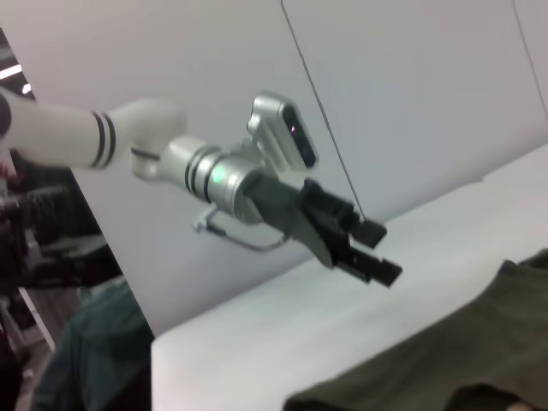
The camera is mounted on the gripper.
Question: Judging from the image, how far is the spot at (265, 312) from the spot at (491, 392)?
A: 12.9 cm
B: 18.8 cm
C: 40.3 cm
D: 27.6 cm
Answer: C

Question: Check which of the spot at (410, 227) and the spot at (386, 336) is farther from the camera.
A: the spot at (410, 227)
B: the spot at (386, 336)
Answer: A

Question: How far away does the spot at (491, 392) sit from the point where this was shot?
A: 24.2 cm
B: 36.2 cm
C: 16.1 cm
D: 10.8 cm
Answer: B

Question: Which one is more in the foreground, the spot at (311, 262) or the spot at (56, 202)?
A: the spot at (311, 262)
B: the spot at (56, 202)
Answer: A

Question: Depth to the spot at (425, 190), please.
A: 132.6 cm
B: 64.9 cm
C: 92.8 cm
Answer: C

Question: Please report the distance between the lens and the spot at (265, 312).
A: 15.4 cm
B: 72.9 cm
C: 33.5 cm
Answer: B

